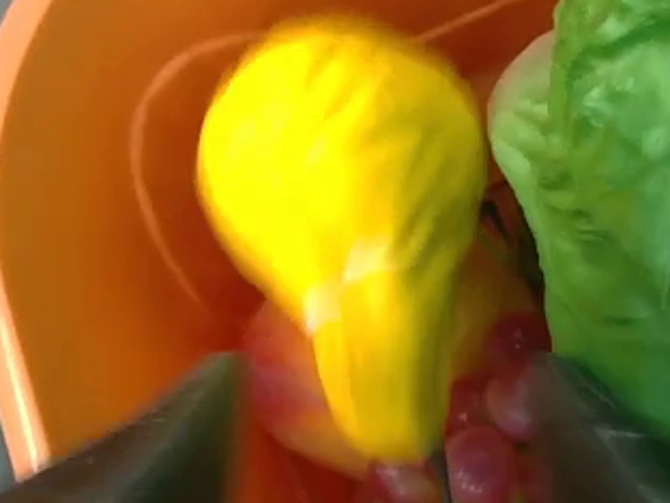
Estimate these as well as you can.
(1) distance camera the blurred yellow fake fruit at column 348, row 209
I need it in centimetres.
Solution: approximately 14.7 cm
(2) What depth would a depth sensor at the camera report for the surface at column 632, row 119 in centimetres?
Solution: approximately 11.4 cm
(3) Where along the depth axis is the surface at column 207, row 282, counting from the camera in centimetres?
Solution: approximately 23.3 cm
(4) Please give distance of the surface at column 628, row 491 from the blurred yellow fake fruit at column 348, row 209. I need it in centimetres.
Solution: approximately 7.5 cm
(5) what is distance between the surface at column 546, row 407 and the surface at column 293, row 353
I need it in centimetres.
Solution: approximately 9.9 cm
